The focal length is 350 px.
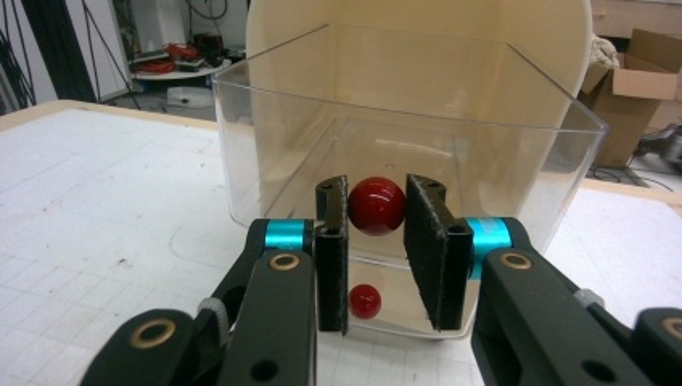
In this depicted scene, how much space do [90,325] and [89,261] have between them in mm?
64

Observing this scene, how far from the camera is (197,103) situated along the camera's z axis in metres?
2.493

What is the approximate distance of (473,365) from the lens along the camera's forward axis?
0.207 meters

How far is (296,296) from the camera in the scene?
6.0 centimetres

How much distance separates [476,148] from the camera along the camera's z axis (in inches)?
4.38

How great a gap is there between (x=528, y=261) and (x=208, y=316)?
0.205 ft

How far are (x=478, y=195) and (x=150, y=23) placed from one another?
3.232 m

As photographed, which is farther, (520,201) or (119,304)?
(119,304)

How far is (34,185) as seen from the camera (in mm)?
337

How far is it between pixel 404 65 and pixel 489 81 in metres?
0.064

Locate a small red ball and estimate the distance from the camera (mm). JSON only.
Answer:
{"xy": [365, 301], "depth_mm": 170}

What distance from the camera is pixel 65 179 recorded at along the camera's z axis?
350mm

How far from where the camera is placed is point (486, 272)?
7.0cm

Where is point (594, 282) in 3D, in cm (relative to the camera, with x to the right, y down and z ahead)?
(20.2, 7.0, 27.5)

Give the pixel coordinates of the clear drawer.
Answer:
(402,153)

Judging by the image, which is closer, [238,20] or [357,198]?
[357,198]

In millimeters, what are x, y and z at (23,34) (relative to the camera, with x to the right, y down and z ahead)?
(-939, -473, 1032)

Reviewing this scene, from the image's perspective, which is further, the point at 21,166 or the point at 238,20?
the point at 238,20

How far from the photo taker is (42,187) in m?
0.336
